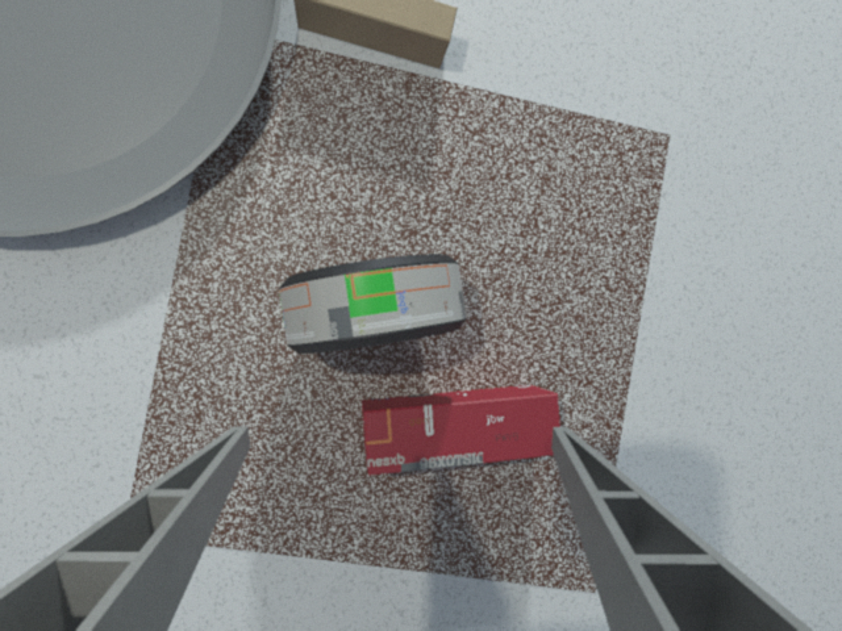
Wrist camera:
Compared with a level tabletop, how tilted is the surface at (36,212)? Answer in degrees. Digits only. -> 26
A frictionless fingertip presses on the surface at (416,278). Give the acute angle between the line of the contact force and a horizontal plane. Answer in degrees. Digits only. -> 67
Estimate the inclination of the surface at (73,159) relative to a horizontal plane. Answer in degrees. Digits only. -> 0
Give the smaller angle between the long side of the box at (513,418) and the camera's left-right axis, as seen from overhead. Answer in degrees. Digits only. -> 4
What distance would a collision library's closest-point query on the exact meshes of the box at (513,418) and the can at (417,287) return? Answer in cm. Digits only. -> 3.2
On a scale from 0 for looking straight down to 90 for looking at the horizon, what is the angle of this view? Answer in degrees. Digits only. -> 8
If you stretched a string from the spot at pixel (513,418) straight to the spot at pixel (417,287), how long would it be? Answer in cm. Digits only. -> 9.1
